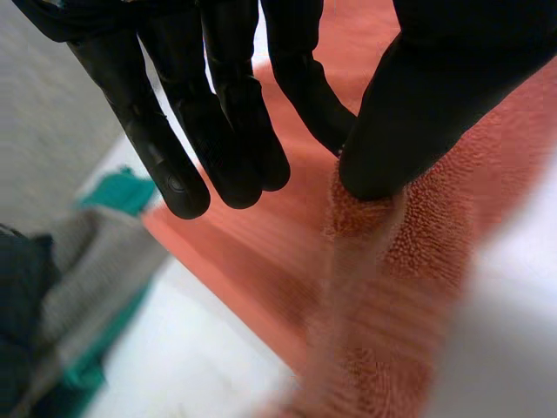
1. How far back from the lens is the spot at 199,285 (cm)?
around 27.9 centimeters
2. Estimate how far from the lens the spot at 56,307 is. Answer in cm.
around 30.0 centimeters
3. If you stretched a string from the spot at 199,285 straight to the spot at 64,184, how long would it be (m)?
around 0.513 meters
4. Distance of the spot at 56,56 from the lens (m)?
around 0.586 meters
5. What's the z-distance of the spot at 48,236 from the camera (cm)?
around 33.1 centimeters
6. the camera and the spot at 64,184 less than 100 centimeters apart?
yes
